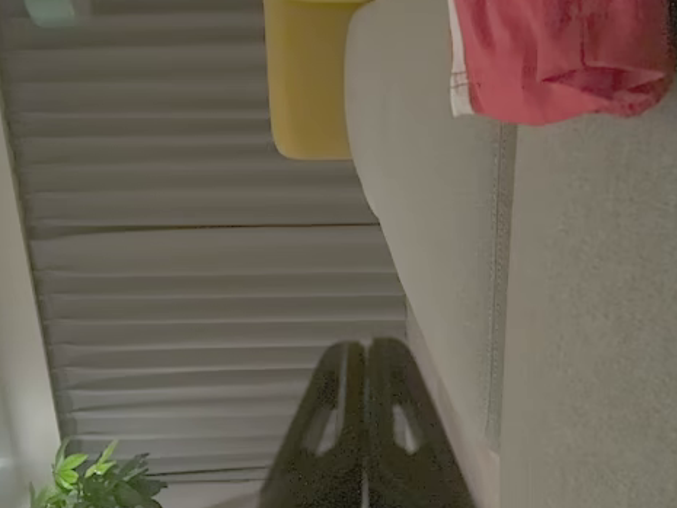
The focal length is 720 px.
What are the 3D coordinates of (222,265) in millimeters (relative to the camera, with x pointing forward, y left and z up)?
(4104, 660, -70)

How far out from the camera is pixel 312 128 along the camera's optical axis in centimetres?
312.4

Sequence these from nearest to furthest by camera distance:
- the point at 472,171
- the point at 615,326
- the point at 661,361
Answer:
the point at 661,361 < the point at 615,326 < the point at 472,171

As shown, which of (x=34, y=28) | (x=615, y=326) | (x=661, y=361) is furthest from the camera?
(x=34, y=28)

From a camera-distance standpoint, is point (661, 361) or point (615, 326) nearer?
point (661, 361)

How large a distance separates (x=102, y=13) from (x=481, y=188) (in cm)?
356.7

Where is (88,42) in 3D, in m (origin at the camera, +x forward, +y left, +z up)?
(3.795, 1.283, 1.079)

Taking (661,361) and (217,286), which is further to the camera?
(217,286)

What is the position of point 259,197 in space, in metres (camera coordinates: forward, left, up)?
(4.046, 0.436, 0.312)

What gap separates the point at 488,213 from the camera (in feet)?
2.16

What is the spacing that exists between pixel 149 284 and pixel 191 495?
1.28 metres

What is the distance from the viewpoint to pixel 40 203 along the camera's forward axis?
155.68 inches

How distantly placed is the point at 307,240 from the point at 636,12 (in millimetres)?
3953

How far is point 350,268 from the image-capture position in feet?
13.70

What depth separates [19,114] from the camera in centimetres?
385.1

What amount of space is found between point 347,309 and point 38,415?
73.34 inches

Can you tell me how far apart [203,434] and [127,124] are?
6.068 feet

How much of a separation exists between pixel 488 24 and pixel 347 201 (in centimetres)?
383.2

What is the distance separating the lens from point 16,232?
384.5 centimetres

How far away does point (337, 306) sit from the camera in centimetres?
422.5

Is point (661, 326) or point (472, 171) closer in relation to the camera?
point (661, 326)

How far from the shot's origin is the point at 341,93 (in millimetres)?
3045

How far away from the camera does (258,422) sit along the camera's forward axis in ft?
14.21
